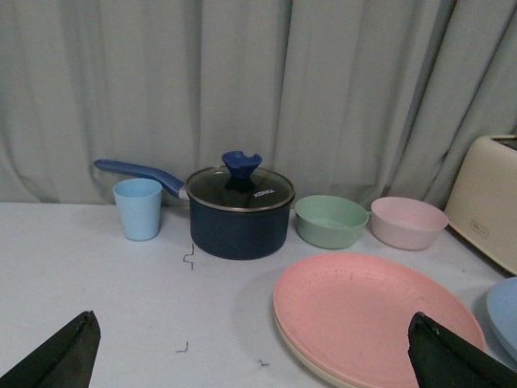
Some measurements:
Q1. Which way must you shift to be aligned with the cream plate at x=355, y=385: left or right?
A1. Right.

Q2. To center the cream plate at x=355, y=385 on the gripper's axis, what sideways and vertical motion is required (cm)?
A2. Right: 13 centimeters and down: 23 centimeters.

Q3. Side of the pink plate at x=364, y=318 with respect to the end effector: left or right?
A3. Right.

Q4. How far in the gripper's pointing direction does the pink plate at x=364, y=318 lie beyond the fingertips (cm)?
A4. 27 centimeters.

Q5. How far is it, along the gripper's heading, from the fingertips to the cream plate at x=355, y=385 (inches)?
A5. 6 inches.

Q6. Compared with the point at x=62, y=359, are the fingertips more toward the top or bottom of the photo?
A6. Top.

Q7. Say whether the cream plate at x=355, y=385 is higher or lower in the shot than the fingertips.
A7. Lower.

